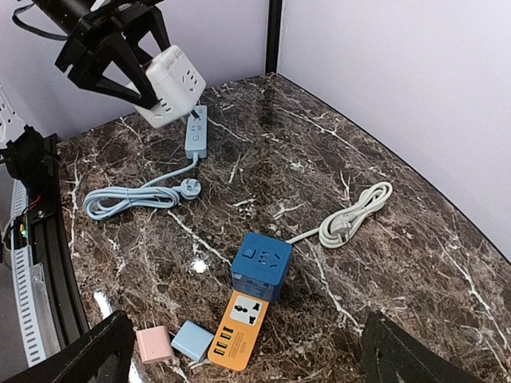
Question: Starting at the middle of the photo, does the path to the pink charger head towards or away from the right border?
Answer: away from

Question: To push the pink charger toward the blue cube socket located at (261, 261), which side of the pink charger does my hand go on, right or left, from the camera's view?
Answer: left

Question: If I crop the image to keep only what lies right of the gripper, will the white power strip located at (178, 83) still be in the crop?
Answer: no

Question: Imagine arms parked at each side of the frame. Which arm, left or right, would need to stretch less to reach the white power strip?
Answer: left

